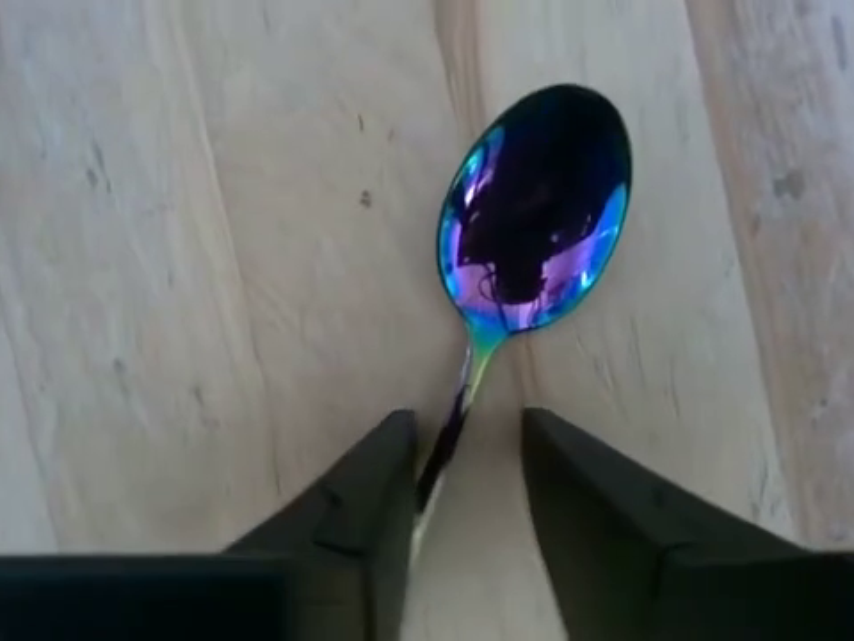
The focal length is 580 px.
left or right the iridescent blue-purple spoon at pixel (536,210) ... right
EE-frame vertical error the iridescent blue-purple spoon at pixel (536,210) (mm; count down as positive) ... -40
